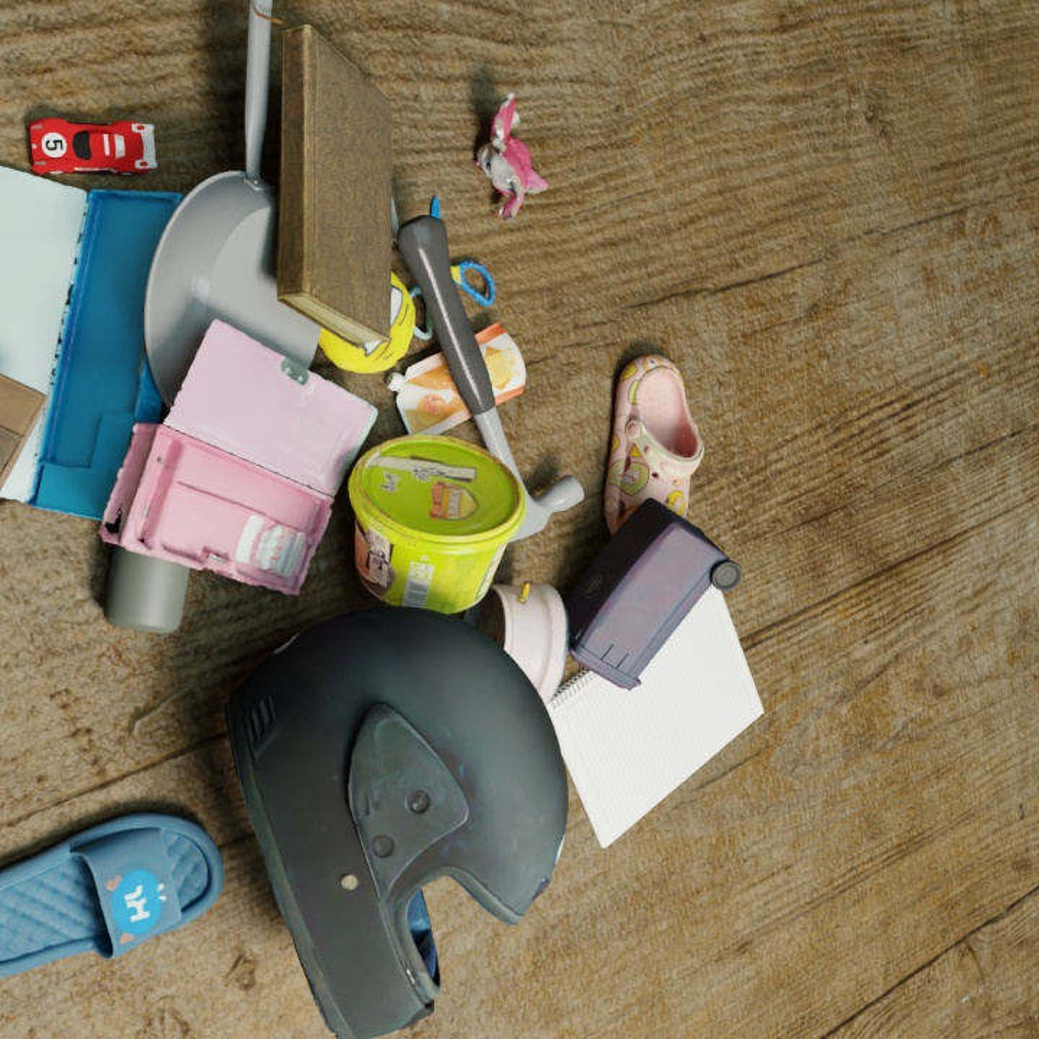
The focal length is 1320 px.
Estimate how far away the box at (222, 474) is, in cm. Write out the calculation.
Edge pixels: (281, 355), (187, 569)
Physical size: about 17.9 cm
Apparent size = sqrt((281 - 187)^2 + (569 - 355)^2) = 234 px
Distance from the camera = focal length * physical size / apparent size = 1320 * 17.9 / 234 = 101.0 cm
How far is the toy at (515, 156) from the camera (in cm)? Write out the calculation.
Edge pixels: (506, 96), (542, 191)
Physical size: about 9.0 cm
Apparent size = sqrt((542 - 506)^2 + (191 - 96)^2) = 102 px
Distance from the camera = focal length * physical size / apparent size = 1320 * 9.0 / 102 = 116.5 cm
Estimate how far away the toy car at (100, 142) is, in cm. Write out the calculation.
Edge pixels: (29, 147), (154, 145)
Physical size: about 9.4 cm
Apparent size = sqrt((154 - 29)^2 + (147 - 145)^2) = 125 px
Distance from the camera = focal length * physical size / apparent size = 1320 * 9.4 / 125 = 99.3 cm
